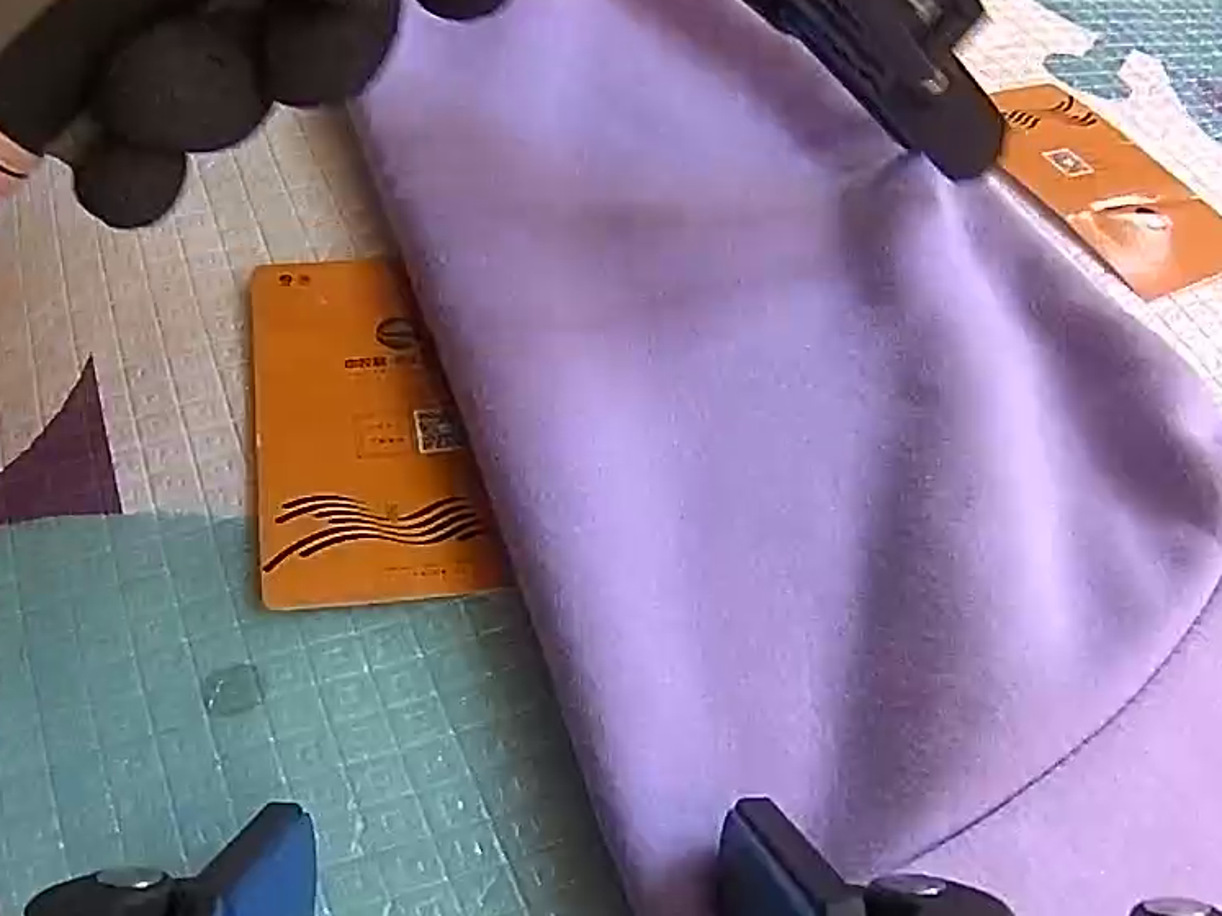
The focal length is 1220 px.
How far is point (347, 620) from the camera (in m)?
0.20
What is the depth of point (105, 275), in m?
0.25
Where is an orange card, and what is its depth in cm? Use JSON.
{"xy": [368, 494], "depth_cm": 21.3}
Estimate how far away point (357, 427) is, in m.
0.22
